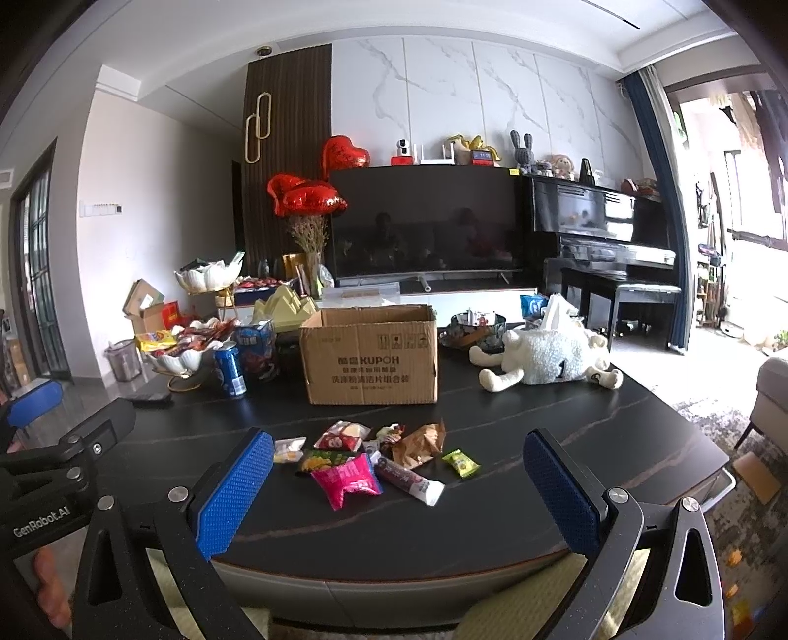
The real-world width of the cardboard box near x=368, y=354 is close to 23.1 centimeters.
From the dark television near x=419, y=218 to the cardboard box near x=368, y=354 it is 151.5 centimeters.
